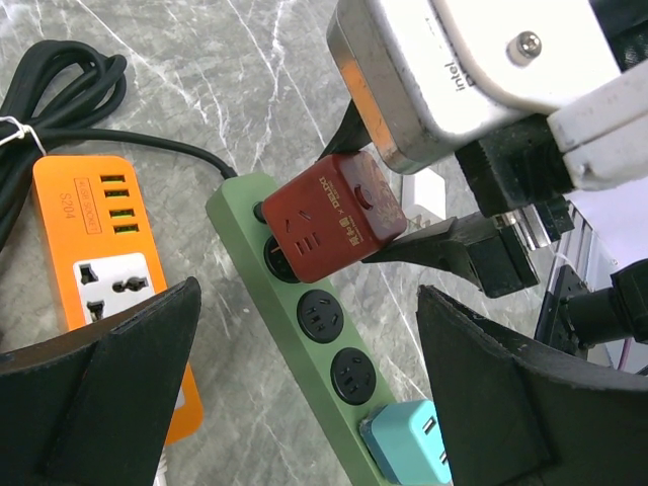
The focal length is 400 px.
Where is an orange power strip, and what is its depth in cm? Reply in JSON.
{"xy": [102, 243], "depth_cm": 20.4}
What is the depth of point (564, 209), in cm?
12.9
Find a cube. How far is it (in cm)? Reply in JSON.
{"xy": [338, 218], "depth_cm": 20.6}
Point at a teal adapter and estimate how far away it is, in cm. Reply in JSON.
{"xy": [410, 446], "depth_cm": 21.5}
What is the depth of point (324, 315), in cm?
26.5
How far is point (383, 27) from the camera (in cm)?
7.2
